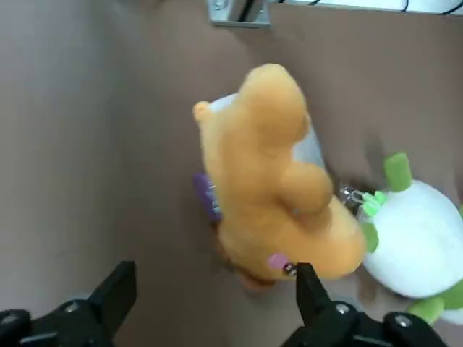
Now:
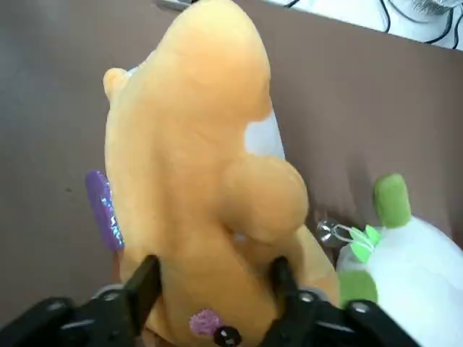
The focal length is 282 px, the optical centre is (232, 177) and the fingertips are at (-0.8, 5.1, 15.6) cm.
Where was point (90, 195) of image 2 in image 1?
[196, 189]
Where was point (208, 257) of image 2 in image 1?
[274, 223]
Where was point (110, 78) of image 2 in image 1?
[199, 110]
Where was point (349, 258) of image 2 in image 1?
[363, 214]
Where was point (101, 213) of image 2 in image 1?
[205, 200]
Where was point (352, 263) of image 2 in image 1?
[365, 218]
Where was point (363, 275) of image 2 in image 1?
[370, 225]
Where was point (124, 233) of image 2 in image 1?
[222, 211]
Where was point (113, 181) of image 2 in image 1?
[213, 181]
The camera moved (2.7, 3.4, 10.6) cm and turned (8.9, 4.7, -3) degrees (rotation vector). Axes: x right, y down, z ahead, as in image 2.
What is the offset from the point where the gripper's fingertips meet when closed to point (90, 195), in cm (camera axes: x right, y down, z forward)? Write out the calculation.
In image 1: (196, 189)
Lens distortion: small
With the camera's turn undone = (196, 189) rotated by (-8.9, -4.7, 3) degrees = (169, 231)
Parallax in x = 169 - 90 = 79 px
Pixels from centre = 169 - 232 = -63 px
Depth = (focal length * move right - pixels from centre * move ahead) / parallax = (282 * 2.7 - (-63) * 10.6) / 79 = (761.4 - (-667.8)) / 79 = 1429.2 / 79 = 18.1 cm
Right of the camera = (x - centre x) * depth / focal length = (90 - 232) * 18.1 / 282 = -9.1 cm
Down from the camera = (y - centre y) * depth / focal length = (195 - 177) * 18.1 / 282 = 1.2 cm
Offset = (right, down, depth) - fingertips = (-9.1, 1.2, 18.1) - (-0.8, 5.1, 15.6) = (-8.3, -3.9, 2.5) cm
Between the fingers? no
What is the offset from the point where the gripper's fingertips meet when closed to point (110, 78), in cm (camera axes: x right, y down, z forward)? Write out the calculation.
In image 1: (199, 110)
Lens distortion: small
With the camera's turn undone = (199, 110) rotated by (-8.9, -4.7, 3) degrees = (179, 152)
Parallax in y = 152 - 78 = 74 px
Pixels from centre = 152 - 177 = -25 px
Depth = (focal length * move down - pixels from centre * move ahead) / parallax = (282 * 3.4 - (-25) * 10.6) / 74 = (958.8 - (-265)) / 74 = 1223.8 / 74 = 16.5 cm
Right of the camera = (x - centre x) * depth / focal length = (110 - 232) * 16.5 / 282 = -7.1 cm
Down from the camera = (y - centre y) * depth / focal length = (78 - 177) * 16.5 / 282 = -5.8 cm
Offset = (right, down, depth) - fingertips = (-7.1, -5.8, 16.5) - (-0.8, 5.1, 15.6) = (-6.3, -10.9, 0.9) cm
Between the fingers? no
